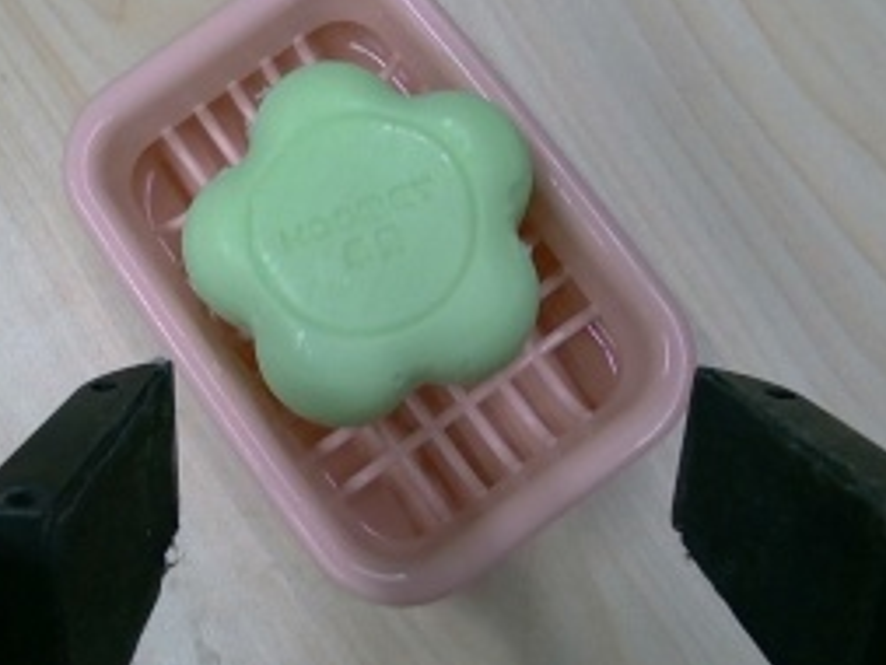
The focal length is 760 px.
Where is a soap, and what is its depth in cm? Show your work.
Position in the image: (365, 257)
Opposite edges: (271, 97), (481, 377)
Size in the image = sqrt((481 - 271)^2 + (377 - 97)^2) = 350 px
Actual size ≈ 6.1 cm
Depth = focal length * actual size / size in the image = 760 * 6.1 / 350 = 13.2 cm
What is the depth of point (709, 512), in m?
0.088
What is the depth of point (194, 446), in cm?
17.9
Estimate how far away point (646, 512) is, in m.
0.172
